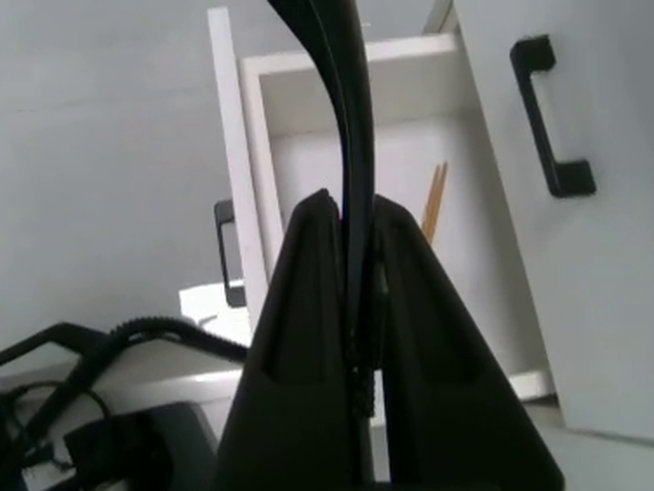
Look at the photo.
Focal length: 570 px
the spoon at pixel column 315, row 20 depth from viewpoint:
10.0 centimetres
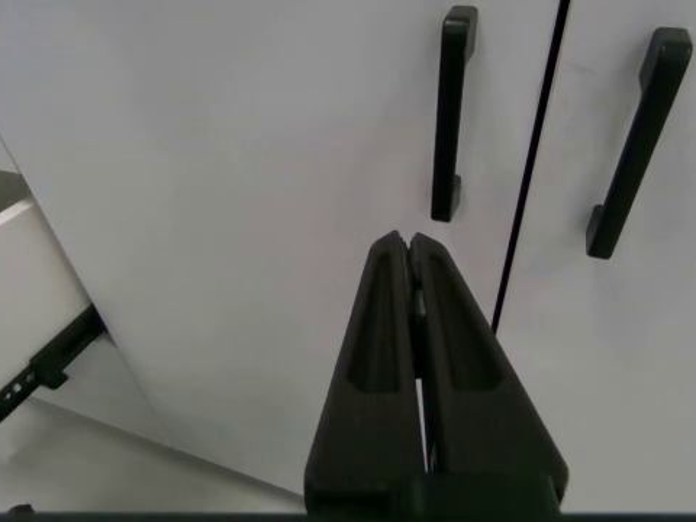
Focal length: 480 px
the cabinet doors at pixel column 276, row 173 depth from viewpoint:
29.6 centimetres
